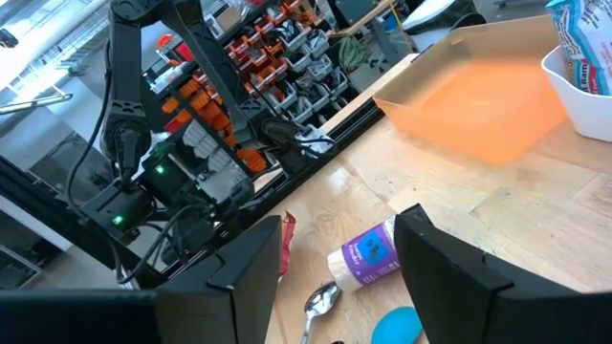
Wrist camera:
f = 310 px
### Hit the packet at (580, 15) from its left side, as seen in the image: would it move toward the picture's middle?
no

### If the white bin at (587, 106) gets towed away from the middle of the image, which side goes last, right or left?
left

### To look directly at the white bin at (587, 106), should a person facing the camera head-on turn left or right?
left

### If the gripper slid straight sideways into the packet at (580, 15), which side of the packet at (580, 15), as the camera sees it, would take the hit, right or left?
left

